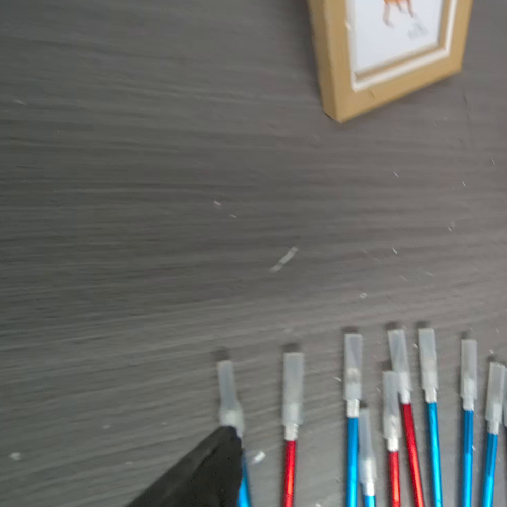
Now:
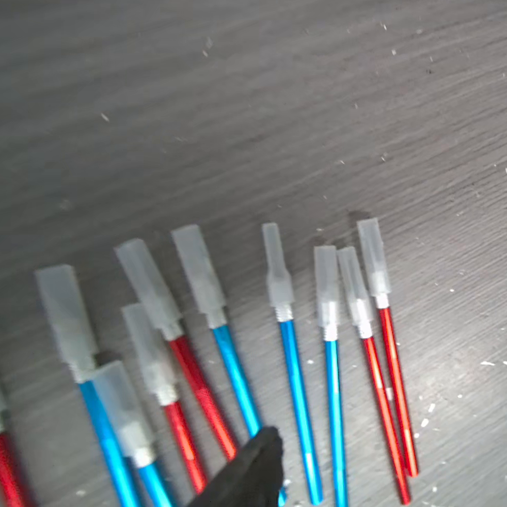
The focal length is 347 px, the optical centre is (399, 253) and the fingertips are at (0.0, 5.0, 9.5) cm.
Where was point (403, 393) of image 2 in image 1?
out of view
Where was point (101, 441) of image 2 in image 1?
[348, 466]
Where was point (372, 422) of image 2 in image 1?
out of view
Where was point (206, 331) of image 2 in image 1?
[421, 403]
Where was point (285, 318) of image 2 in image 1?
[468, 408]
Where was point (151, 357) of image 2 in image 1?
[390, 411]
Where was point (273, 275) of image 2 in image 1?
[469, 375]
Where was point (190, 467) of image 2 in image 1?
out of view
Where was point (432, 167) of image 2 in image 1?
out of view
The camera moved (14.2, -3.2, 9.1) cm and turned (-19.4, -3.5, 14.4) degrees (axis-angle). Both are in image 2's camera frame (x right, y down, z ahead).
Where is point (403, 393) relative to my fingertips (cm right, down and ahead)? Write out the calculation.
Same point in image 1: out of view, so can't triangulate
Depth ≈ 20.0 cm
Right of the camera ≈ 0.3 cm
Down from the camera ≈ 7.6 cm
Offset = (right, down, depth) - fingertips = (0.3, 7.6, 20.0) - (0.0, 5.0, 9.5) = (0.3, 2.6, 10.5) cm
Would the fingertips close on that exact spot? no
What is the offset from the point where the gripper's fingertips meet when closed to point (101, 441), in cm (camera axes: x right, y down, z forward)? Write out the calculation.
Same point in image 1: (348, 466)
Lens distortion: small
Without the rotation = (348, 466) rotated by (19.4, 3.5, -14.4) degrees = (408, 331)
Disparity in x = 408 - 101 = 307 px
Pixels from centre = 408 - 399 = 9 px
Depth = (focal length × move right - pixels from centre × move ahead) / disparity = (347 × 14.2 - 9 × 9.1) / 307 = (4927.4 - 81.9) / 307 = 4845.5 / 307 = 15.8 cm
Right of the camera ≈ -13.6 cm
Down from the camera ≈ 8.1 cm
Offset = (right, down, depth) - fingertips = (-13.6, 8.1, 15.8) - (0.0, 5.0, 9.5) = (-13.6, 3.1, 6.3) cm
Would the fingertips close on that exact spot? no
